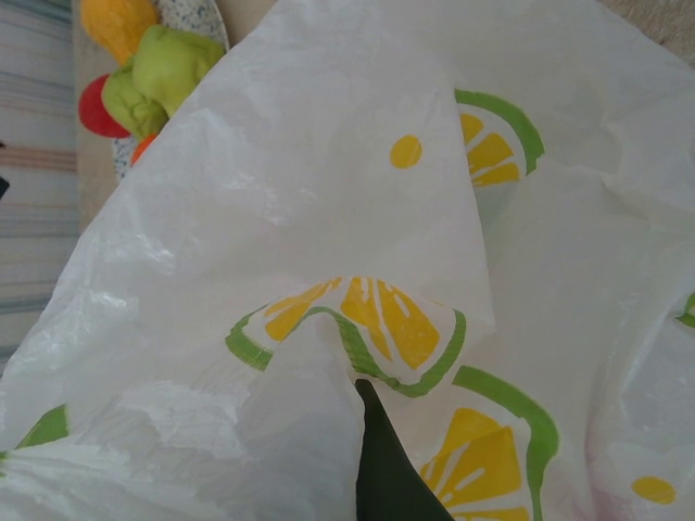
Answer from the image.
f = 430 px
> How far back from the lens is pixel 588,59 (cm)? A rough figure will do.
18
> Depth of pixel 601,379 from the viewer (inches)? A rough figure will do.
7
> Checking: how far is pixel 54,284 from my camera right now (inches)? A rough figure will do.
27
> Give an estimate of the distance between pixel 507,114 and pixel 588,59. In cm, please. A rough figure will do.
4
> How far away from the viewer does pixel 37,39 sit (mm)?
643
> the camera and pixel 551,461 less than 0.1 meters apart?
No
